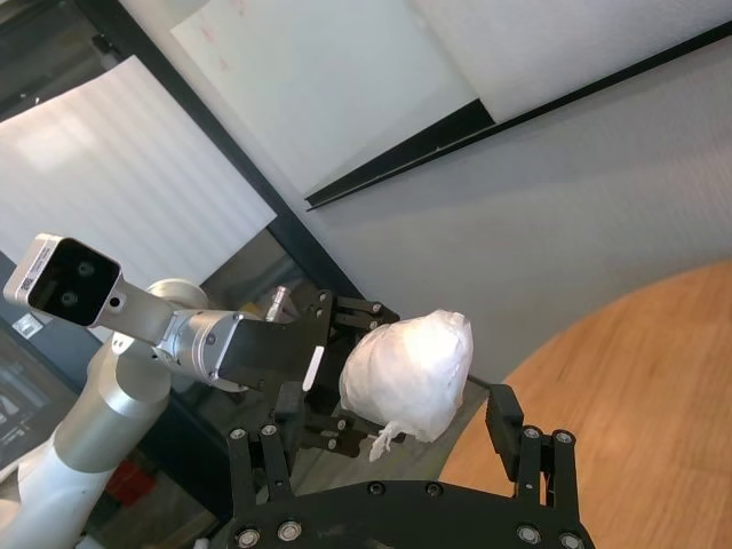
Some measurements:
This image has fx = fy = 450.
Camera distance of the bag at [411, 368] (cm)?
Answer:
about 16.5cm
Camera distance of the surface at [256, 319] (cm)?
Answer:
about 30.2cm
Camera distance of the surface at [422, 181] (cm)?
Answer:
about 104.1cm
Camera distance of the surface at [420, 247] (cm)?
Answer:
about 134.1cm
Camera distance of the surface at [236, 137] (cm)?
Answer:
about 208.6cm
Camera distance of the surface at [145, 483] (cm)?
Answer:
about 345.5cm
